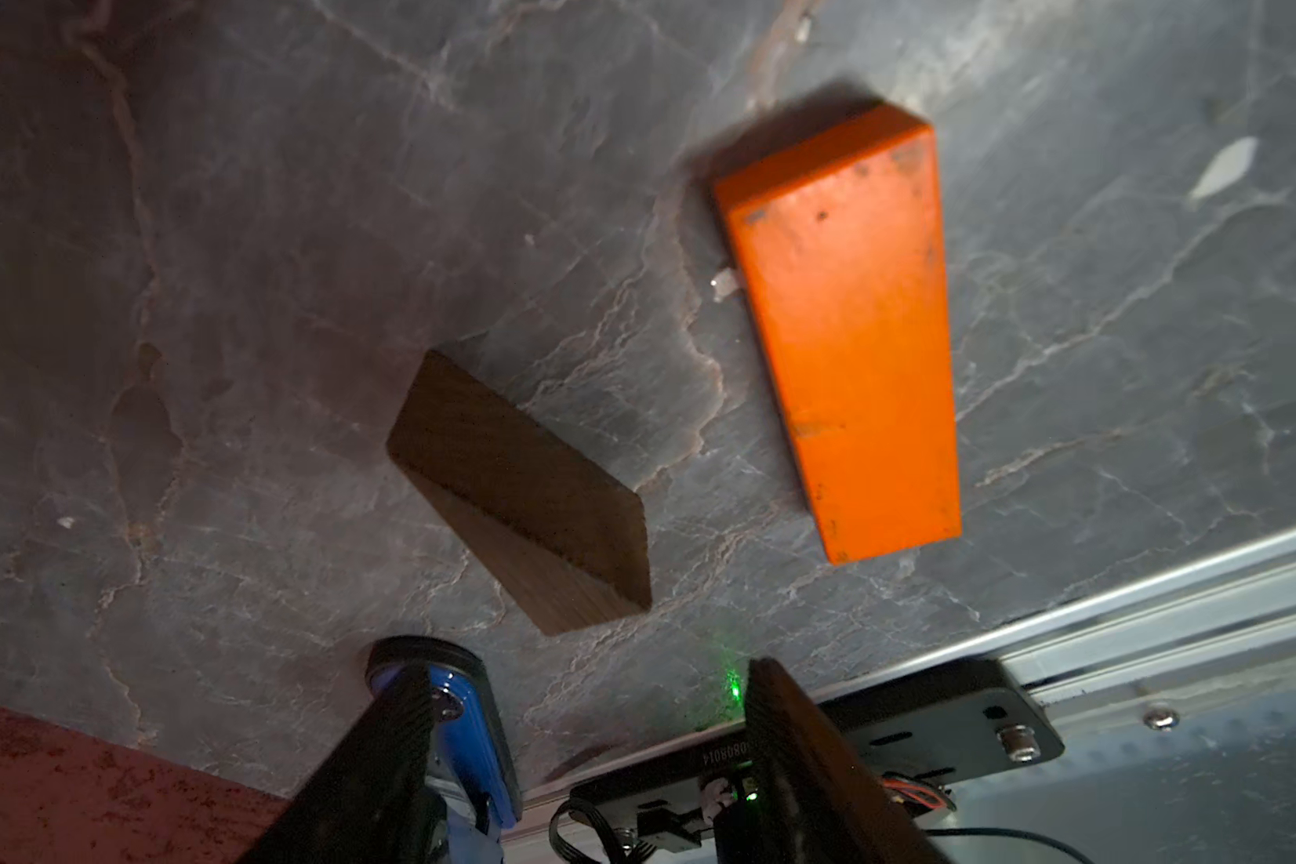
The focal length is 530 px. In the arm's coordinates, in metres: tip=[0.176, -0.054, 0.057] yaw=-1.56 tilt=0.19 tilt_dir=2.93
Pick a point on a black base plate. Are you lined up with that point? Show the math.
Black base plate: at (957, 736)
Going straight down, the gripper lands at: (594, 592)
Gap right in the image ≈ 0.135 m
Gap up in the image ≈ -0.117 m
Image right, in the arm's axes = (cos(yaw), sin(yaw)) = (cos(-1.56), sin(-1.56)) = (0.011, -1.000)
Image up, in the arm's axes = (-sin(yaw), cos(yaw)) = (1.000, 0.011)
Move = gap right × image right + gap up × image up = 0.135 × (0.011, -1.000) + (-0.117) × (1.000, 0.011) = (-0.116, -0.136) m
Goal = tip + move = (0.176, -0.054) + (-0.116, -0.136) = (0.060, -0.190) m
Distance to move = √((-0.116)² + (-0.136)²) = 0.179 m
Lined up (within 0.02 m)? 0.179 ≥ 0.02, so no
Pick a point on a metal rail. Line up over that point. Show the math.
Metal rail: at (1185, 599)
Going straight down, the gripper lands at: (594, 592)
Gap right in the image ≈ 0.173 m
Gap up in the image ≈ -0.041 m
Image right, in the arm's axes = (cos(yaw), sin(yaw)) = (cos(-1.56), sin(-1.56)) = (0.011, -1.000)
Image up, in the arm's axes = (-sin(yaw), cos(yaw)) = (1.000, 0.011)
Move = gap right × image right + gap up × image up = 0.173 × (0.011, -1.000) + (-0.041) × (1.000, 0.011) = (-0.039, -0.173) m
Goal = tip + move = (0.176, -0.054) + (-0.039, -0.173) = (0.137, -0.227) m
Distance to move = √((-0.039)² + (-0.173)²) = 0.177 m
Lined up already (within 0.02 m)? 0.177 ≥ 0.02, so no
